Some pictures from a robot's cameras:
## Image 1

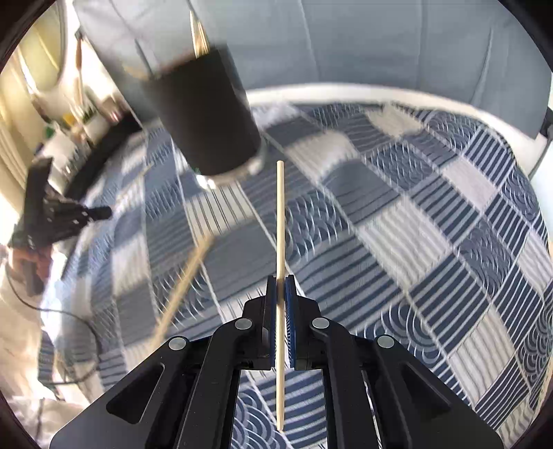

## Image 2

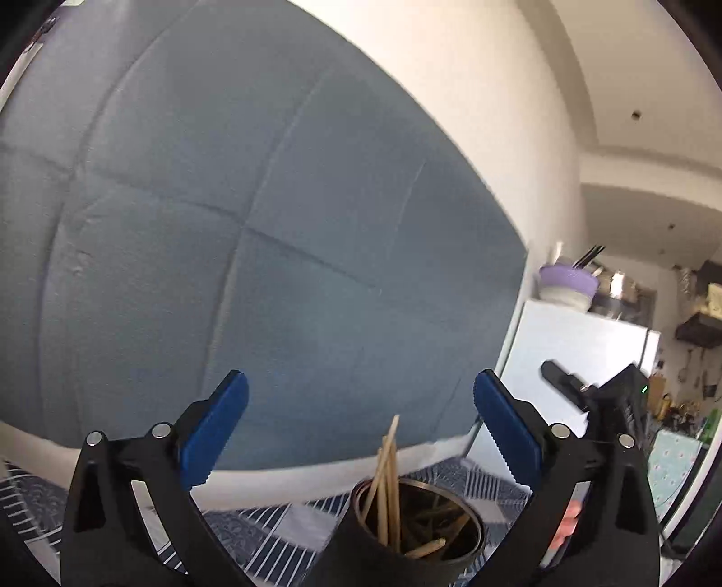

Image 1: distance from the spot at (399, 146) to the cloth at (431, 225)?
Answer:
My estimate is 123 mm.
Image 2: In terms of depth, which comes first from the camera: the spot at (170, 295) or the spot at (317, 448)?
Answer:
Should be the spot at (170, 295).
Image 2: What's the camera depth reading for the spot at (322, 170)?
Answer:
299 mm from the camera.
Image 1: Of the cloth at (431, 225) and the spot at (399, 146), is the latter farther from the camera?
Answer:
yes
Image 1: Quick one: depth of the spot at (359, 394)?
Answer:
It's about 43 mm away.
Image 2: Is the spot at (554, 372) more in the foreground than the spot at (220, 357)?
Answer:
yes
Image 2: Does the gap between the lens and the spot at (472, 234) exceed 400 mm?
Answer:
yes
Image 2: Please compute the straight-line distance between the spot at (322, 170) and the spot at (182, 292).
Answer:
I get 203 mm.
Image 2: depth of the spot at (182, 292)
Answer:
Depth: 228 mm.
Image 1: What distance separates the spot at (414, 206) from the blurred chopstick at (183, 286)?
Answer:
256 mm
